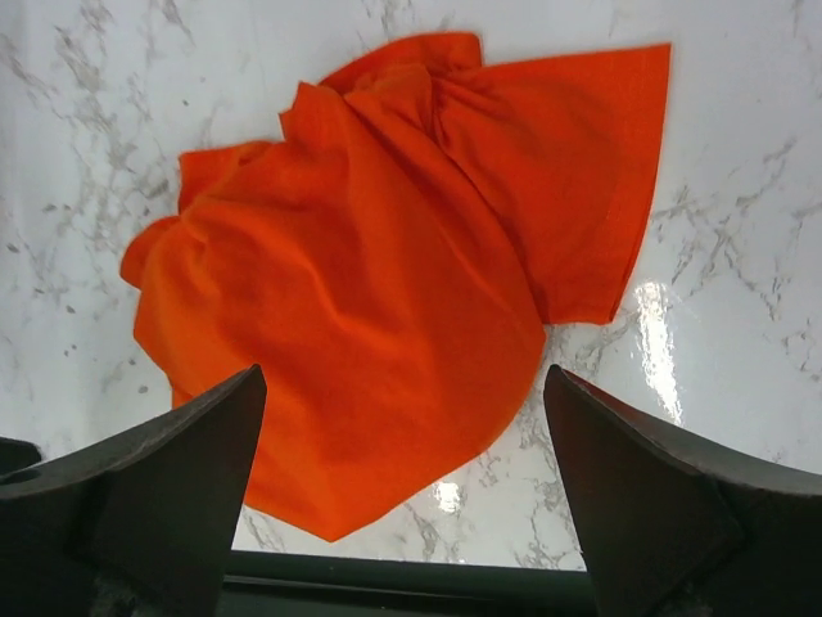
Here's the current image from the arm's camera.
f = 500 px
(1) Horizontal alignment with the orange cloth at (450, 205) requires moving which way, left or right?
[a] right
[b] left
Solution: a
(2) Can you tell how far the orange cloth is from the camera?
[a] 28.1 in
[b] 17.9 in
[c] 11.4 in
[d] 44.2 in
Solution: c
